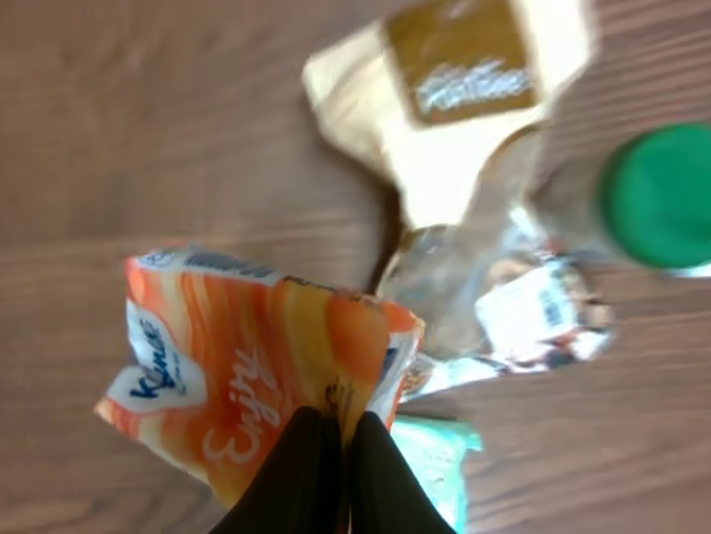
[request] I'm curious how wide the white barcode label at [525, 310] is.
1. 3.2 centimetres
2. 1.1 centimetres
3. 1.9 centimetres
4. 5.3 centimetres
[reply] 4.
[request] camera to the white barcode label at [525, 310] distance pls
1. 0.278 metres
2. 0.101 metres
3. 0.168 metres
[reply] 1.
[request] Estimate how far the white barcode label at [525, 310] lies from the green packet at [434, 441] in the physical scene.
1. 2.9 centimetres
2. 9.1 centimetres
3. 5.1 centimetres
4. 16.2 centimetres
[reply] 2.
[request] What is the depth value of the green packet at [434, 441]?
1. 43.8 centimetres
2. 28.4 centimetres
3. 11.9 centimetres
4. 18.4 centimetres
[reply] 2.
